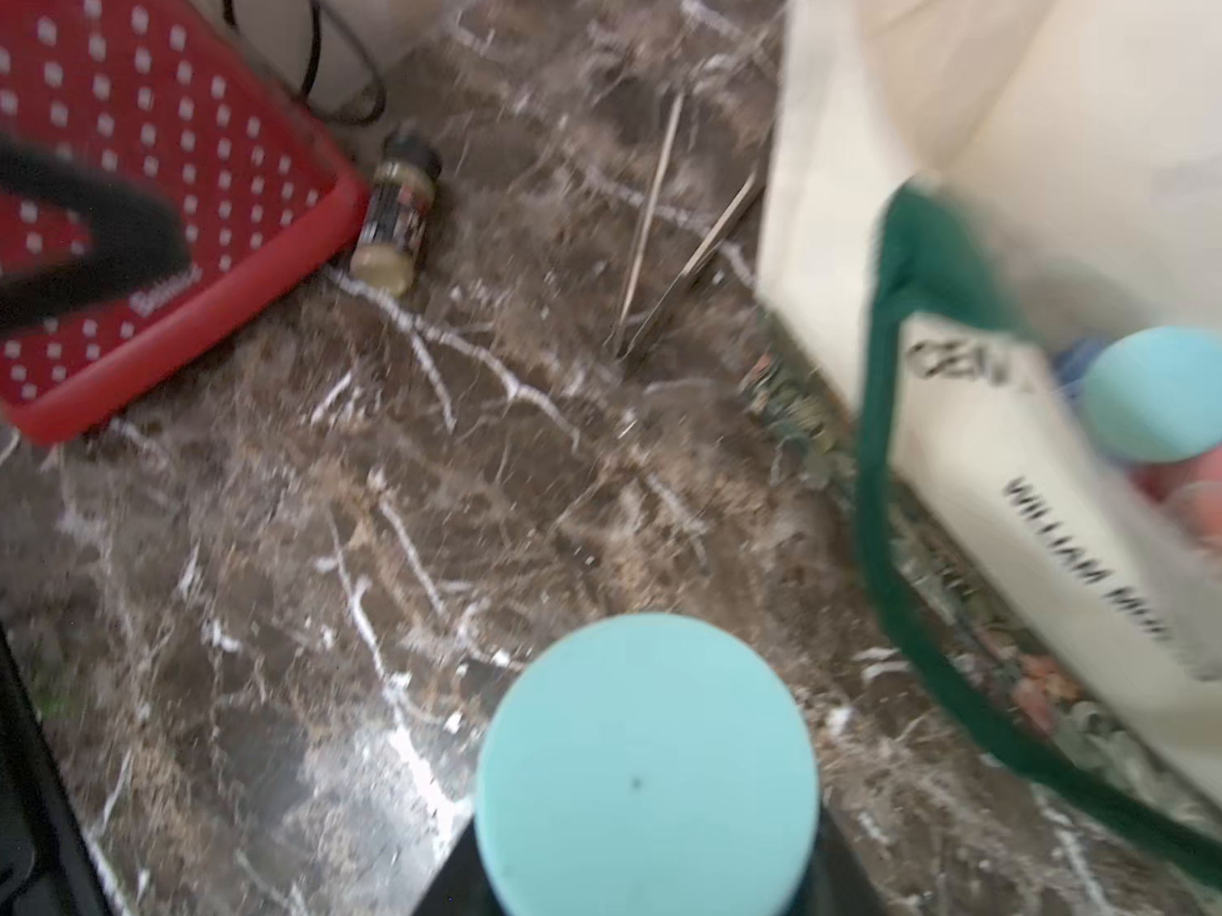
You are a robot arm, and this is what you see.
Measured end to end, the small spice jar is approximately eleven centimetres.
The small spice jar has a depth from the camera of thirty-eight centimetres.
